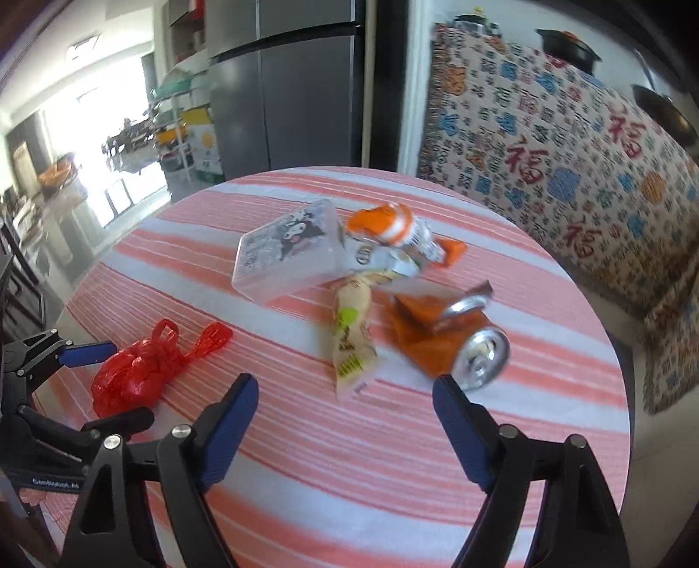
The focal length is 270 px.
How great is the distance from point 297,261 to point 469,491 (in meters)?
0.182

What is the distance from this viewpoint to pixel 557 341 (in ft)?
0.611

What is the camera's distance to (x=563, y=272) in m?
0.248

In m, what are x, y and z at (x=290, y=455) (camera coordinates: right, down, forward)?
(-0.031, 0.089, 0.135)

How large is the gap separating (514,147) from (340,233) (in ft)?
2.050

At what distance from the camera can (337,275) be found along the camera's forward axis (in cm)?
19.0

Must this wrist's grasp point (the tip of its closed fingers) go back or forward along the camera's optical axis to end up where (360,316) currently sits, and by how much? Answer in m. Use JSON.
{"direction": "forward", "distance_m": 0.042}

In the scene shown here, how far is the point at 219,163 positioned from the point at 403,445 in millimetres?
1578

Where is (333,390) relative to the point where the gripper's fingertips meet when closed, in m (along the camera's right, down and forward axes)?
(-0.008, 0.019, 0.034)

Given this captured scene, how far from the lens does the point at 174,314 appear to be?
0.198m

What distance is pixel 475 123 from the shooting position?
51.0 centimetres

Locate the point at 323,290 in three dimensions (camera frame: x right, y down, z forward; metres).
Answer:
(-0.017, -0.009, 0.217)

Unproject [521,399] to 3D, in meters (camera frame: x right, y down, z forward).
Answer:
(0.129, 0.071, 0.155)

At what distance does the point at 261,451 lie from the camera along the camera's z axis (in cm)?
13.5

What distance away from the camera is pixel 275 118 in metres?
0.799

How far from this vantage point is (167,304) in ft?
0.670

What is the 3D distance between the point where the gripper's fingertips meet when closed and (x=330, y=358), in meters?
0.050

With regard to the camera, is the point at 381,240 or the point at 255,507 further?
the point at 381,240

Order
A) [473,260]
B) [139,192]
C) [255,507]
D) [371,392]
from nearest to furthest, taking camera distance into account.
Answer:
[255,507] < [371,392] < [473,260] < [139,192]

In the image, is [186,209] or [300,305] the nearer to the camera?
[300,305]

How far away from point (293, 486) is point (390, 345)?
0.114 meters

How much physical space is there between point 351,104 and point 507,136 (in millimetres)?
442

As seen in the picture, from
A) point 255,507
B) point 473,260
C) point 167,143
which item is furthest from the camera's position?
point 167,143

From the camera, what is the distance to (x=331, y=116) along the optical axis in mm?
684

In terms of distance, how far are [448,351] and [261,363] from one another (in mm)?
121

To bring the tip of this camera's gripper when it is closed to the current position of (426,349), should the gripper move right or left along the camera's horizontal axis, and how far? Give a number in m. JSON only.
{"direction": "right", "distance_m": 0.048}

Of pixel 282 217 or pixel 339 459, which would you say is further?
pixel 282 217
